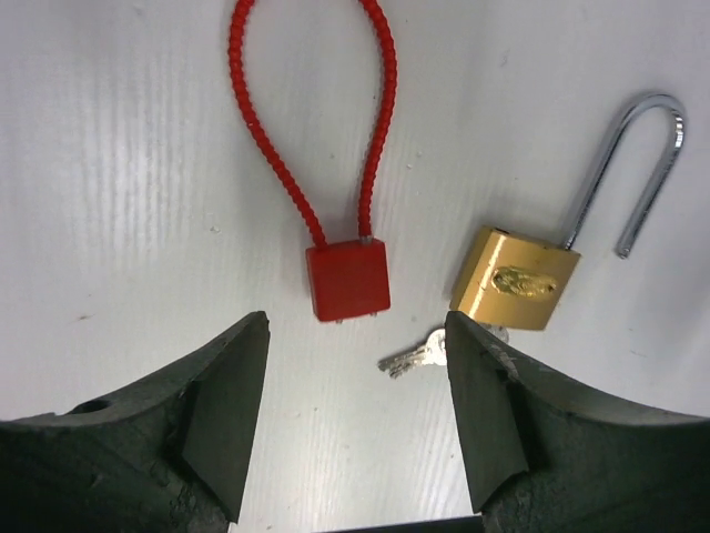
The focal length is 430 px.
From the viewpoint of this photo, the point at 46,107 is 0.15 meters away.
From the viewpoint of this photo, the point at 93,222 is 0.17 meters away.
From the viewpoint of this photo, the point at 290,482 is 0.24 meters away.
